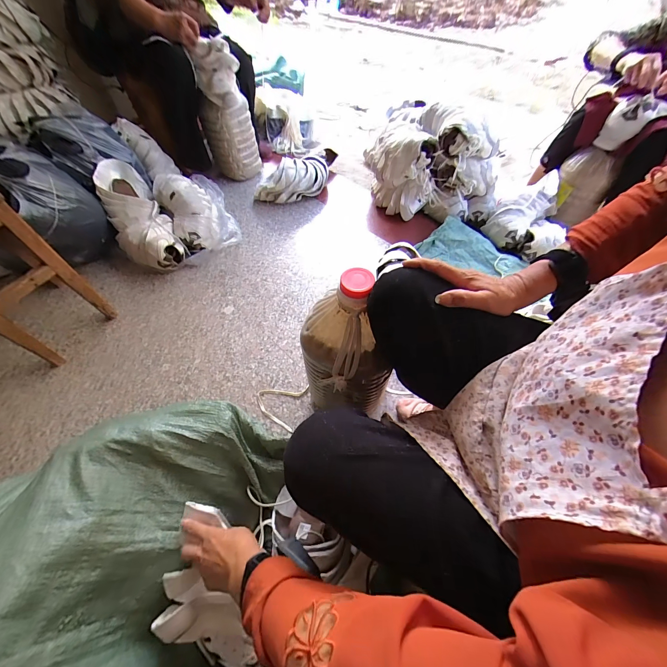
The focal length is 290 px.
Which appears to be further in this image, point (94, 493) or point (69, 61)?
point (69, 61)

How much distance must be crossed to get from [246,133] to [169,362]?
107.6cm

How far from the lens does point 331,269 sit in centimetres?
108.0

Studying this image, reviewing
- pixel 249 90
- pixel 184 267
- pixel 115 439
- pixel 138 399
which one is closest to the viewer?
pixel 115 439

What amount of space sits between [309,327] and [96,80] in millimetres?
1743

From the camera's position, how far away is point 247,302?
0.975 meters

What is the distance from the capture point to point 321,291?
39.98 inches

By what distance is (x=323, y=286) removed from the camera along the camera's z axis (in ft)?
3.382

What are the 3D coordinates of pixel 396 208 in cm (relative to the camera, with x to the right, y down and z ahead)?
(26.5, -52.9, 123.0)

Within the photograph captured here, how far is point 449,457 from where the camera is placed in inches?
13.63

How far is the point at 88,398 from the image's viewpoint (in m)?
0.793

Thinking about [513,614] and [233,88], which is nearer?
[513,614]

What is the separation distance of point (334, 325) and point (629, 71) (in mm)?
1390

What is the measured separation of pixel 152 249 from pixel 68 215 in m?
0.228

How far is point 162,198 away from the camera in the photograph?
42.10 inches

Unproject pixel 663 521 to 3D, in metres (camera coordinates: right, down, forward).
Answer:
(0.155, 0.088, 0.137)

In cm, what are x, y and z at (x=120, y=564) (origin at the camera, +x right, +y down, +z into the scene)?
(-33.5, 36.4, 45.8)

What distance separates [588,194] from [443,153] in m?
0.606

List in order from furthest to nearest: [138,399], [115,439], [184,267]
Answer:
[184,267] → [138,399] → [115,439]

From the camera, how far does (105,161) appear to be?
3.330ft

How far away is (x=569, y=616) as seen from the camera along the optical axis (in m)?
0.144

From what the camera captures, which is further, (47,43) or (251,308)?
(47,43)

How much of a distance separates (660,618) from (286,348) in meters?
0.802
